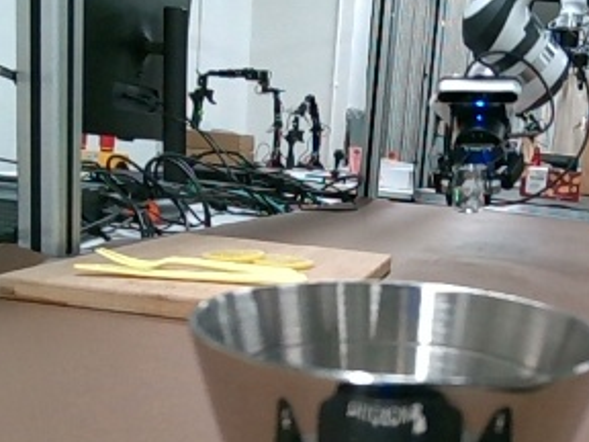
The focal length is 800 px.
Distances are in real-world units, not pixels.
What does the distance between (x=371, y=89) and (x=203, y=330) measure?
1.84 metres

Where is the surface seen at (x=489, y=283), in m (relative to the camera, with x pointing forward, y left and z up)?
(0.825, -0.208, -0.065)

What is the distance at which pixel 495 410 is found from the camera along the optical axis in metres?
0.07

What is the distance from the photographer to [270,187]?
169.7 centimetres

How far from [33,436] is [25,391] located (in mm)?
62

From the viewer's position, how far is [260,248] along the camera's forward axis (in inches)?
33.55

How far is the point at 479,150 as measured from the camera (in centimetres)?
101.4

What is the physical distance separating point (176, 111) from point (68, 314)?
3.175ft

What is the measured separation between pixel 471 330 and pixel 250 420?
0.04 meters

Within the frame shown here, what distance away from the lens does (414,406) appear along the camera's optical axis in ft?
0.22

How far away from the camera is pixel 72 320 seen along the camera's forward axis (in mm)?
565

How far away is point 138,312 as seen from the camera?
588 mm

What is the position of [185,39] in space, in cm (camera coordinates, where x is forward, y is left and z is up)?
(150.3, 18.5, 31.4)

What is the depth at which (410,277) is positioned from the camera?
831 millimetres

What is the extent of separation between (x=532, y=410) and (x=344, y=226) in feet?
4.00

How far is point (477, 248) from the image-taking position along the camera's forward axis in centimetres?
113.3

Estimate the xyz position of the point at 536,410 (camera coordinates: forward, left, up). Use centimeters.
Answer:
(7.0, -2.2, -1.7)
